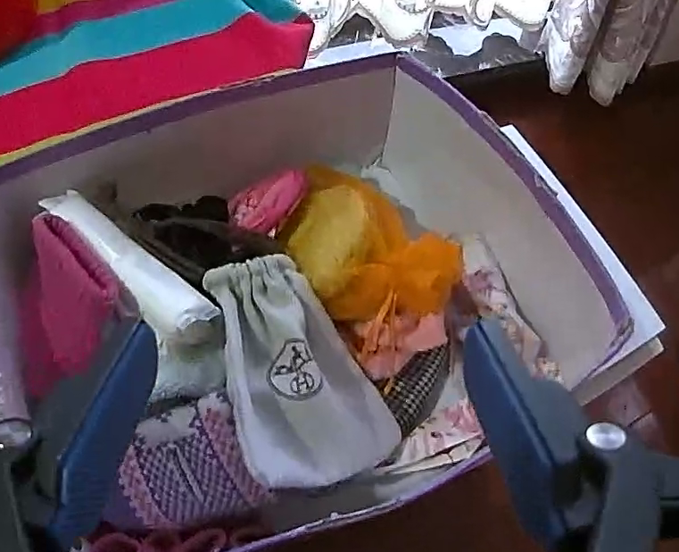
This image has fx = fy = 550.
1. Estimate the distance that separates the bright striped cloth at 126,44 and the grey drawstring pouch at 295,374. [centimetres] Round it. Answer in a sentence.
That's roughly 27 cm.
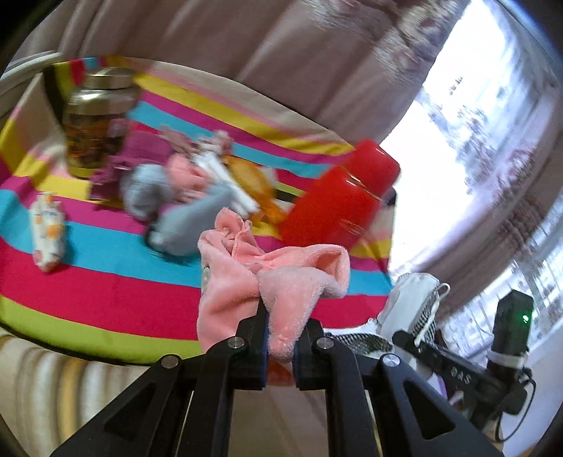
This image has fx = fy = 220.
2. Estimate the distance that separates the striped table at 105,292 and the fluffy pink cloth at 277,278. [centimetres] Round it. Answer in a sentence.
That's roughly 20 cm.
